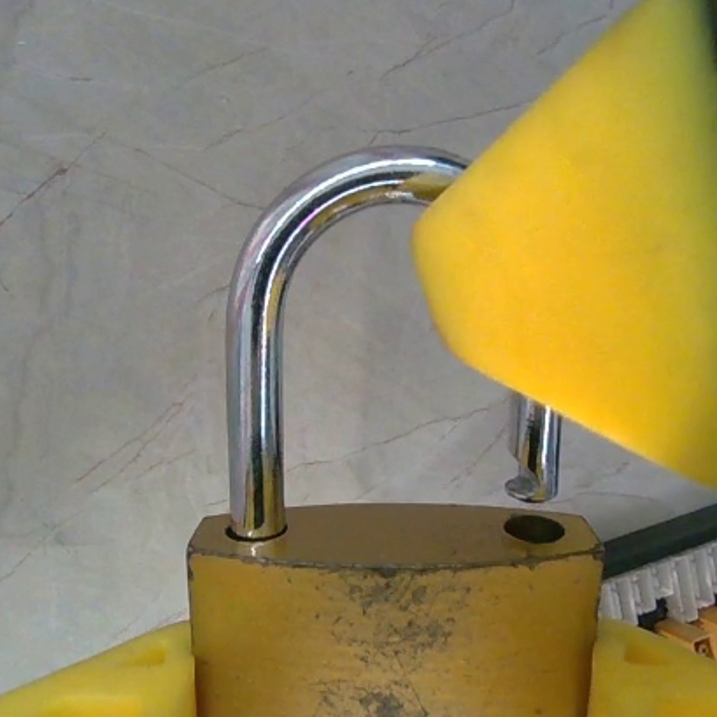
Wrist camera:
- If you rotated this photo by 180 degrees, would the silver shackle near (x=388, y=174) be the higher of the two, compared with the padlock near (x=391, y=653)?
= no
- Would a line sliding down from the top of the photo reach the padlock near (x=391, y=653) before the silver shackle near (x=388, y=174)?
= no
